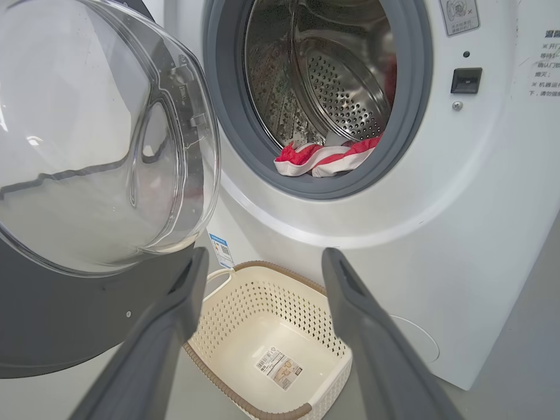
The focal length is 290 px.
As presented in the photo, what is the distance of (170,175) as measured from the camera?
0.963 feet

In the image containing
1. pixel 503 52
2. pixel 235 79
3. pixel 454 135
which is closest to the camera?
pixel 503 52

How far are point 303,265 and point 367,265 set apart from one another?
0.122m

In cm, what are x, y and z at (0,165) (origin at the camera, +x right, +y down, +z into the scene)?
(-19.1, -3.1, 17.5)

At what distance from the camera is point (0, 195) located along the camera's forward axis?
17.9 cm

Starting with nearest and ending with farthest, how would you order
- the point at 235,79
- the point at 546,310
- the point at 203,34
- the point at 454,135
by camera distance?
the point at 454,135
the point at 203,34
the point at 235,79
the point at 546,310

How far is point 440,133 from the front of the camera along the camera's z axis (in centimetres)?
28.2

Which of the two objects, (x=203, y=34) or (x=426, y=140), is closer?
(x=426, y=140)

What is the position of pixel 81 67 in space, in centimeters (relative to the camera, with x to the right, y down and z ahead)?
(-15.2, -11.0, 20.3)

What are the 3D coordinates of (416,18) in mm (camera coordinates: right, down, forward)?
(115, -161, 245)

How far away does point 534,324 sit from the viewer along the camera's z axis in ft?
1.671

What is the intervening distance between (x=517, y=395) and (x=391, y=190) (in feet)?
1.204

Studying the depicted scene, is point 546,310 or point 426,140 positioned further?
point 546,310

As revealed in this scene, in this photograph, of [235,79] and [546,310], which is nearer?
[235,79]

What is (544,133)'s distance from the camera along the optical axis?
22.4 centimetres

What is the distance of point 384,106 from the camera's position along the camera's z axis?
62.3 cm

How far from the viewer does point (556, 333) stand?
0.490 m

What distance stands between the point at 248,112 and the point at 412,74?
0.276 m

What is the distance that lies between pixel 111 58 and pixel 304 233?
35.0cm

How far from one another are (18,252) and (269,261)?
0.411 meters

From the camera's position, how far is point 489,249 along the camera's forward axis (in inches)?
11.55

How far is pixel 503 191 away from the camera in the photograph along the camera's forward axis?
26.1 centimetres

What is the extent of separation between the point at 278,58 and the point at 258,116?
17.3cm
